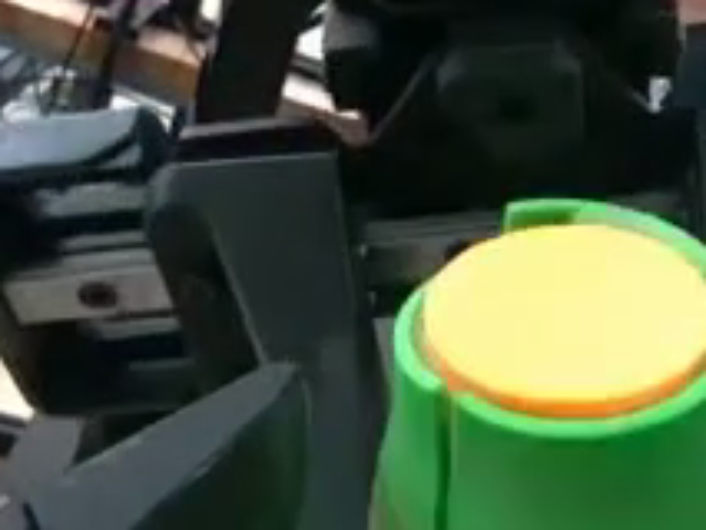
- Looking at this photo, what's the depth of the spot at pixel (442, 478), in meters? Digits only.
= 0.097
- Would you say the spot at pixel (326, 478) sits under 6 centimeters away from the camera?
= nope
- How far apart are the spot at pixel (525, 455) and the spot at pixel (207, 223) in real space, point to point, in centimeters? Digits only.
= 8.3
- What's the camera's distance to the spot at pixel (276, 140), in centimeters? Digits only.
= 17.8
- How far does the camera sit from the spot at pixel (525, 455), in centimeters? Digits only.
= 9.1
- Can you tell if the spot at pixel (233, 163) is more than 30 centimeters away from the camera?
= nope
